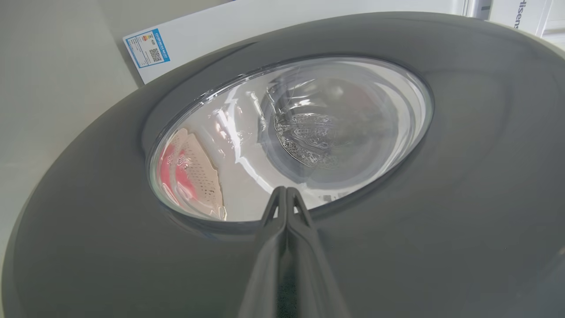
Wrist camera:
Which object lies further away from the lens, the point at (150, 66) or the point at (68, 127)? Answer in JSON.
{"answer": "point at (150, 66)"}
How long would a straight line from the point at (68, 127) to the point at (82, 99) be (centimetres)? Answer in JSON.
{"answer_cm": 6.5}
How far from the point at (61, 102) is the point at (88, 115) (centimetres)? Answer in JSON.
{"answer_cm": 4.8}
